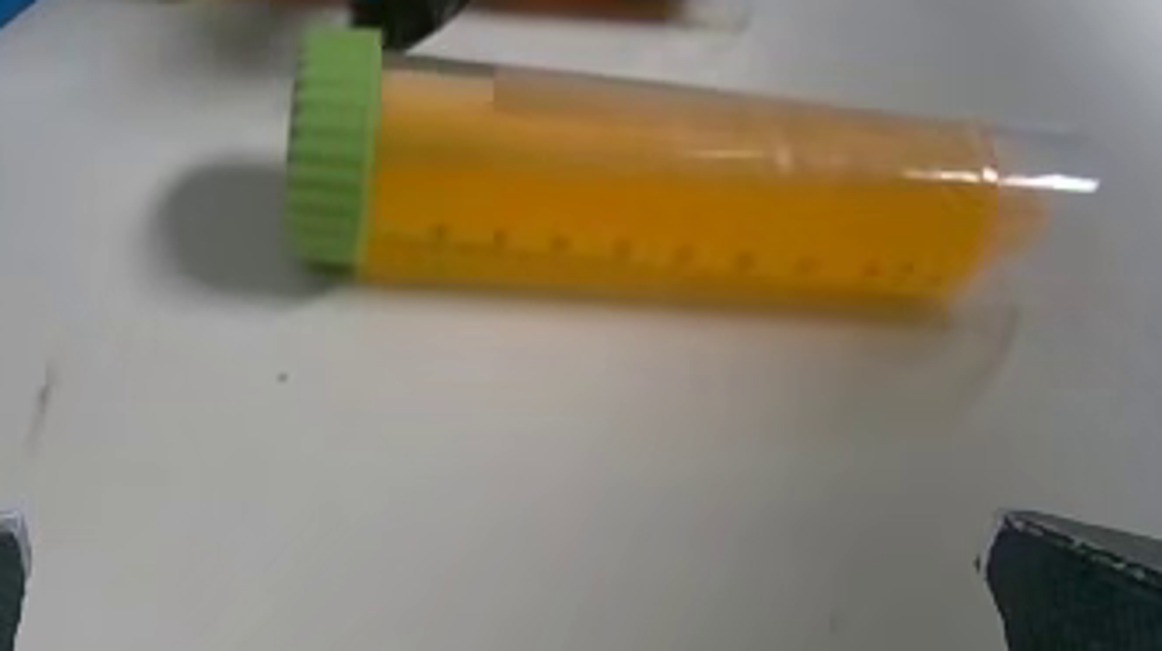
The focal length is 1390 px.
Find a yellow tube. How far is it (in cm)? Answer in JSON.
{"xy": [432, 173], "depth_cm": 19.4}
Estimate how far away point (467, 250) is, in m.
0.20
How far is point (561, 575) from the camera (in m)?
0.17
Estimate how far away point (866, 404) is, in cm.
20.0
